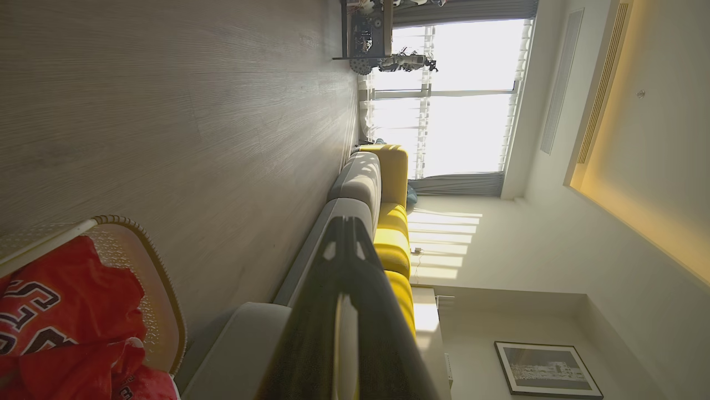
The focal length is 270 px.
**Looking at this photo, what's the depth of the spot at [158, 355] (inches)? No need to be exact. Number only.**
17

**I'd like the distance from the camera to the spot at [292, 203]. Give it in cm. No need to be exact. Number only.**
138

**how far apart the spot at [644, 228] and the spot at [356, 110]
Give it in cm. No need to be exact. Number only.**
328

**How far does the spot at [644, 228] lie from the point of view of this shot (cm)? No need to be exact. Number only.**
243

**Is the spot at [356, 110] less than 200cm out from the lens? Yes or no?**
No.

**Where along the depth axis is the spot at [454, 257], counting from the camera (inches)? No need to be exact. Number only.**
110

